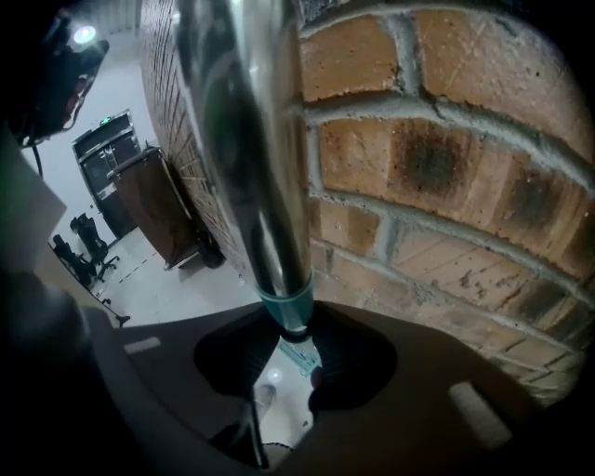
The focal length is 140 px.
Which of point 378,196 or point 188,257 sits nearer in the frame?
point 378,196

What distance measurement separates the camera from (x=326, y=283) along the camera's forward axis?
0.204 meters

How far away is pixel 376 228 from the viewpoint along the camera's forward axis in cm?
10.0

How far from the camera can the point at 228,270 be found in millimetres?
1107

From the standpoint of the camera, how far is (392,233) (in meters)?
0.093

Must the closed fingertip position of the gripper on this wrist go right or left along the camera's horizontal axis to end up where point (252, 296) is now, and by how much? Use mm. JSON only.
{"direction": "left", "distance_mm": 337}

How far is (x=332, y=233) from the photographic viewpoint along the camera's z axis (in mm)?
138

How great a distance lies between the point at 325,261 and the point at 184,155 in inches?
25.79

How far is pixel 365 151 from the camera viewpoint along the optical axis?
0.245 feet

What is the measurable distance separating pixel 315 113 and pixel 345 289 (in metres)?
0.195

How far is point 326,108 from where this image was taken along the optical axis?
0.072 meters

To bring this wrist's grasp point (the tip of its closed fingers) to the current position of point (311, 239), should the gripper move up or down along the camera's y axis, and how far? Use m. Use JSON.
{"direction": "up", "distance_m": 0.046}

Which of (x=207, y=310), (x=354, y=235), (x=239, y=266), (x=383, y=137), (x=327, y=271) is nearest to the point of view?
(x=383, y=137)

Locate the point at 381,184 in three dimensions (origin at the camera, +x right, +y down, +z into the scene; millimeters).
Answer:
(53, -32, 80)

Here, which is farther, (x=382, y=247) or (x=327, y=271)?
(x=327, y=271)

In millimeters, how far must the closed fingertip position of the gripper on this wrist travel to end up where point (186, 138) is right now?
514

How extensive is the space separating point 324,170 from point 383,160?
4.4 centimetres

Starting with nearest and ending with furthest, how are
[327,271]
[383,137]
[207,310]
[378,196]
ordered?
[383,137]
[378,196]
[327,271]
[207,310]

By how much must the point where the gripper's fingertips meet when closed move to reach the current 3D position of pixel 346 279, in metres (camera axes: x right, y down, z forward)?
(0.067, 0.004, 0.059)

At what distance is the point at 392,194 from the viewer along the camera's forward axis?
78 millimetres

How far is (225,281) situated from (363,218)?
48.40 inches

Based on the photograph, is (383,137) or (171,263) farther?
(171,263)

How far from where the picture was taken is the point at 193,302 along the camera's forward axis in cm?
98.0

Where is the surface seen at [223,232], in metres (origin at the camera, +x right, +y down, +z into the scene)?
(-0.337, -0.004, 0.587)

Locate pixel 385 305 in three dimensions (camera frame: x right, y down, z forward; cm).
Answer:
(10.3, 8.5, 14.0)

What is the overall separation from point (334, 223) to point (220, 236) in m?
0.749
